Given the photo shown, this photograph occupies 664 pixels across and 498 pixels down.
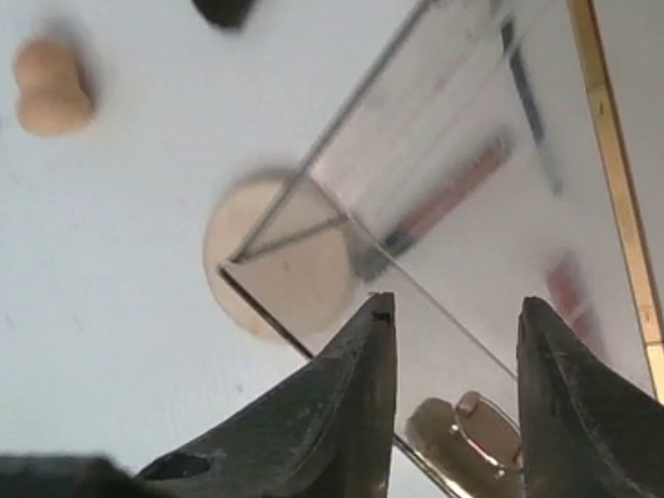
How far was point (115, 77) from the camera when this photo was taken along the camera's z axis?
18.46 inches

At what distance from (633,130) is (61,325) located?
14.47 inches

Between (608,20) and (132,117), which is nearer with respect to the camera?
(608,20)

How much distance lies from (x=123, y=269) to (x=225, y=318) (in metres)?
0.073

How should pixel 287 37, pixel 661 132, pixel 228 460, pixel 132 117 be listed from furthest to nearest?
pixel 132 117 > pixel 287 37 > pixel 661 132 > pixel 228 460

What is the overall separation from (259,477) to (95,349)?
466mm

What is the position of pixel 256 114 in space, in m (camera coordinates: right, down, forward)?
(-0.039, -0.073, 0.433)

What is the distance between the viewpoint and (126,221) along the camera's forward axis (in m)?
0.486

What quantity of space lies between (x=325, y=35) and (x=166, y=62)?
99 millimetres

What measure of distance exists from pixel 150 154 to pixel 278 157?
8.2 centimetres

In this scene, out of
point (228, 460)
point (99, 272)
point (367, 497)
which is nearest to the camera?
point (228, 460)

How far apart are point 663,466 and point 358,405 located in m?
0.037

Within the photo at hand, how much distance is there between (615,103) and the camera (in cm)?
34.5

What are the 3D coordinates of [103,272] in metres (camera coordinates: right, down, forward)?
(-0.134, 0.014, 0.501)

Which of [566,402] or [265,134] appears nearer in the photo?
[566,402]

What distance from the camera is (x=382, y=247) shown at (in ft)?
1.355

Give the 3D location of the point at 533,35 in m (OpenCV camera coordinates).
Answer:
(0.094, -0.100, 0.356)

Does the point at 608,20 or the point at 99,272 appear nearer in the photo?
the point at 608,20

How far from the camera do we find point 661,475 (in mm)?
68

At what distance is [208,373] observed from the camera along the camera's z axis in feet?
1.577

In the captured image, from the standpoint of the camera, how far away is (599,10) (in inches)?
13.42

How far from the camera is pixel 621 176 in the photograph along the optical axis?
0.350m

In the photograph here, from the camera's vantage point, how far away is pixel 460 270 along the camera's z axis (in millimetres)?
396
